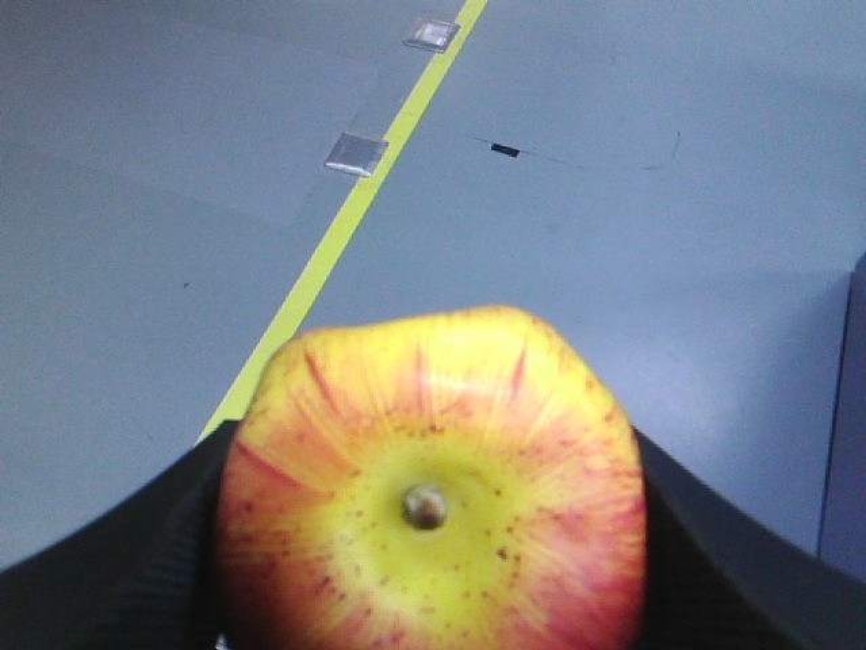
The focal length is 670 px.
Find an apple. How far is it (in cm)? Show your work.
Location: (430, 490)
Endpoints: (223, 478), (642, 478)
Size in pixels = 642 - 223 = 419 px
Physical size ≈ 5.8 cm
Distance from the camera = focal length · physical size / size in pixels = 670 · 5.8 / 419 = 9.3 cm
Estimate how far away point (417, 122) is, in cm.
159.6
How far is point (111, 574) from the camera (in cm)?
7.1
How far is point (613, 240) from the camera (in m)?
1.370
